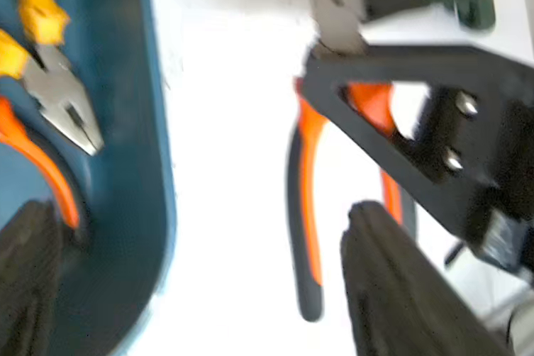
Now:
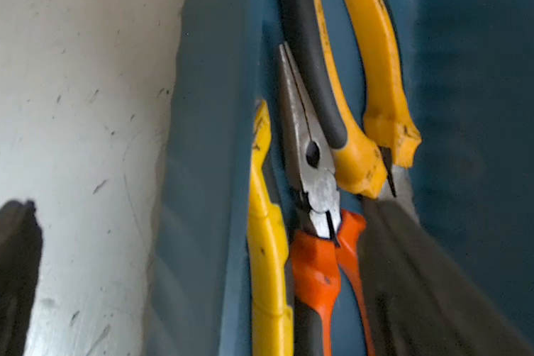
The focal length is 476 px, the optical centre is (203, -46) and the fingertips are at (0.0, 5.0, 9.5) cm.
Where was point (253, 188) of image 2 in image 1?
out of view
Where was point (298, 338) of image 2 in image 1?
out of view
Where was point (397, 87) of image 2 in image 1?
out of view
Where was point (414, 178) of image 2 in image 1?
[73, 49]
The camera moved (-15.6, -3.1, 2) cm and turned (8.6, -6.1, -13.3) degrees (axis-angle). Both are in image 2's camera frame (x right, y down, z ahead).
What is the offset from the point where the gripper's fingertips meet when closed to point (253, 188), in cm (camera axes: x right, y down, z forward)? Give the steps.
In image 1: out of view, so can't triangulate
Depth ≈ 18.1 cm
Right of the camera ≈ 1.9 cm
Down from the camera ≈ 8.3 cm
Offset = (right, down, depth) - fingertips = (1.9, 8.3, 18.1) - (0.0, 5.0, 9.5) = (1.9, 3.3, 8.6) cm
Between the fingers? no
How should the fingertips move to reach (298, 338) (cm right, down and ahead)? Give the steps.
In image 1: out of view, so can't triangulate
Depth ≈ 18.6 cm
Right of the camera ≈ 3.7 cm
Down from the camera ≈ 14.1 cm
Offset = (right, down, depth) - fingertips = (3.7, 14.1, 18.6) - (0.0, 5.0, 9.5) = (3.7, 9.1, 9.1) cm
Between the fingers? no
